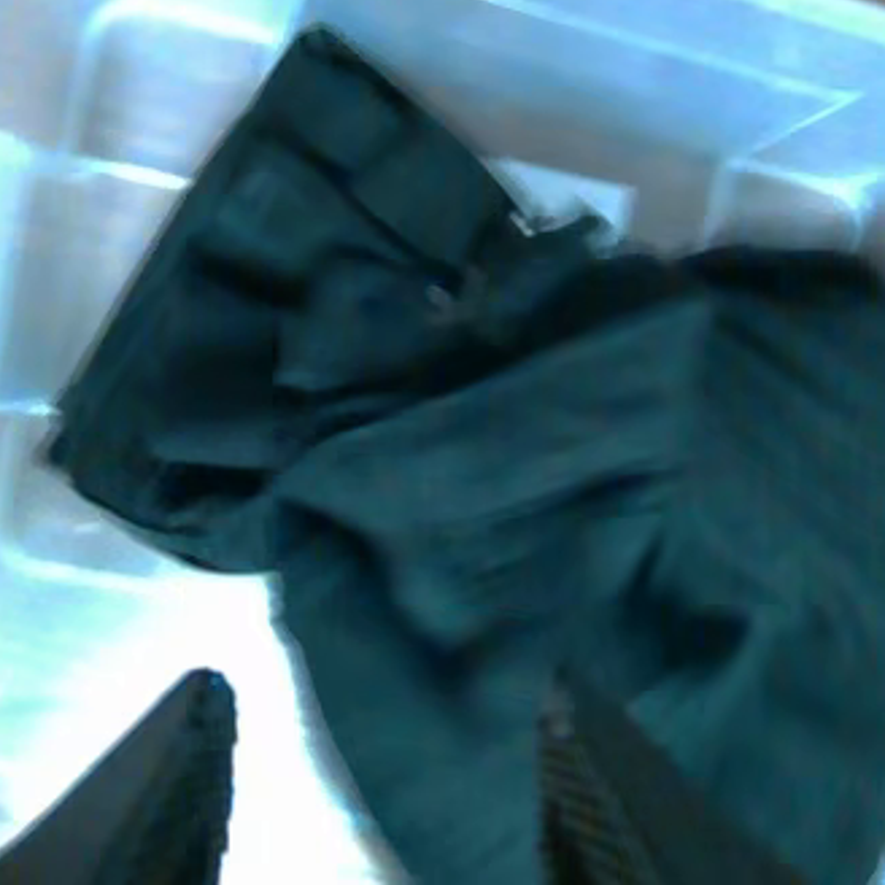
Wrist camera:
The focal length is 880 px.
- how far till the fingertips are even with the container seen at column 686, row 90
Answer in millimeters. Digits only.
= 274
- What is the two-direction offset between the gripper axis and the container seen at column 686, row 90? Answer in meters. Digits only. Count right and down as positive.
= [0.120, -0.033]
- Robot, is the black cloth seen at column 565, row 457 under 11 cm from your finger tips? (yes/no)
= no
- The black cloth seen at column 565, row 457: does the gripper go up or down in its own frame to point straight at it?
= down
